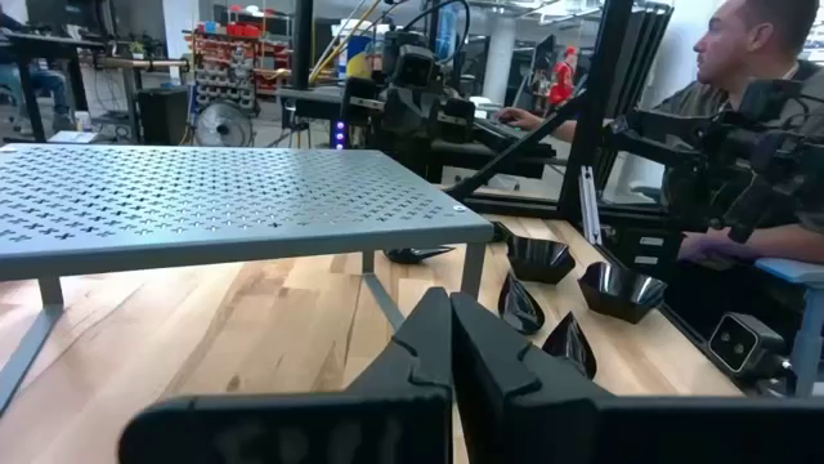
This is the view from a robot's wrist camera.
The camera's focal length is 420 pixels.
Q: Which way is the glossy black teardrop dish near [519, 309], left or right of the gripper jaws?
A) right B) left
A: A
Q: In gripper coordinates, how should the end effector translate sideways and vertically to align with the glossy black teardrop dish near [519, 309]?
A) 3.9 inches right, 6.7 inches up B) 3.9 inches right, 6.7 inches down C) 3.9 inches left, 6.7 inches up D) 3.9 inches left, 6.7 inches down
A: B
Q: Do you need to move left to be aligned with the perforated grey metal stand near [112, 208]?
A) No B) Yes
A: B
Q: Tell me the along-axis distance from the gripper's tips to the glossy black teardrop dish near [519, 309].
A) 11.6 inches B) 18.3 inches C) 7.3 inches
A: A
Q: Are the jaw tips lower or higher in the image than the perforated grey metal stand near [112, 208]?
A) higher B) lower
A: B
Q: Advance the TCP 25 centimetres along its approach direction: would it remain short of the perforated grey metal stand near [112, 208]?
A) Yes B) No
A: B
